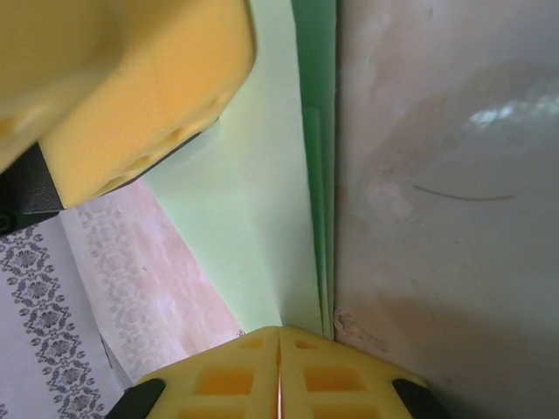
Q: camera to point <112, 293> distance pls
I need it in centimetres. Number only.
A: 35.3
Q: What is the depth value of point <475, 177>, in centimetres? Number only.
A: 4.6
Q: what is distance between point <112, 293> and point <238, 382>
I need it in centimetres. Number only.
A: 33.0
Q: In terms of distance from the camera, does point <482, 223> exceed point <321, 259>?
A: No.
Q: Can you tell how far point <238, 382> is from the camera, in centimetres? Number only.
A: 7.1
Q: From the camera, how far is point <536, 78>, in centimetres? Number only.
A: 3.8
